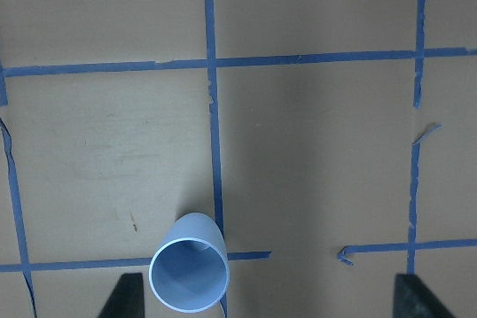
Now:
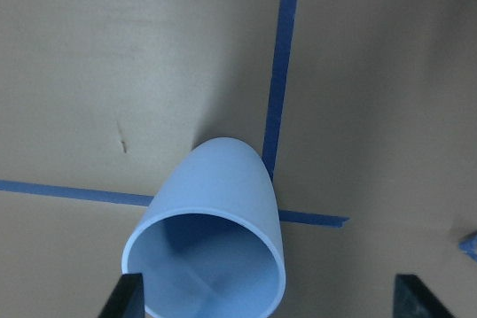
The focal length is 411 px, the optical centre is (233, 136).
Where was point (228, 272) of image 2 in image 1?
[203, 283]
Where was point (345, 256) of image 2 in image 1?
[275, 276]
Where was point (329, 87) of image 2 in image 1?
[244, 176]
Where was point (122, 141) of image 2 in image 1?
[134, 224]
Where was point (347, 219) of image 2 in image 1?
[271, 252]
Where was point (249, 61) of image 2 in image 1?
[200, 168]
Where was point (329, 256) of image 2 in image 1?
[266, 278]
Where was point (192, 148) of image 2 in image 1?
[175, 220]
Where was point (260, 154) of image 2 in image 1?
[213, 219]
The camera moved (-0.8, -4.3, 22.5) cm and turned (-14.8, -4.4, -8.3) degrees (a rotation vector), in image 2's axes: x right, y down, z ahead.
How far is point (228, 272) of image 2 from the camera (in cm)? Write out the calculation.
In image 1: (203, 283)
Lens distortion: small
Corrected for the turn = (203, 283) rotated by (14.8, 4.4, 8.3) degrees = (223, 168)
Parallax in y = 168 - 272 = -104 px
Pixels from centre = 168 - 136 = 32 px
Depth = (focal length · move down - pixels from centre · move ahead) / parallax = (411 · (-4.3) - 32 · 22.5) / (-104) = (-1767.3 - 720) / (-104) = -2487.3 / (-104) = 23.9 cm
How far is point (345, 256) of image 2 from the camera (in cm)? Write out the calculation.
In image 1: (275, 276)
Lens distortion: small
Corrected for the turn = (275, 276) rotated by (14.8, 4.4, 8.3) degrees = (292, 172)
Parallax in y = 172 - 256 = -84 px
Pixels from centre = 172 - 136 = 36 px
Depth = (focal length · move down - pixels from centre · move ahead) / parallax = (411 · (-4.3) - 36 · 22.5) / (-84) = (-1767.3 - 810) / (-84) = -2577.3 / (-84) = 30.7 cm
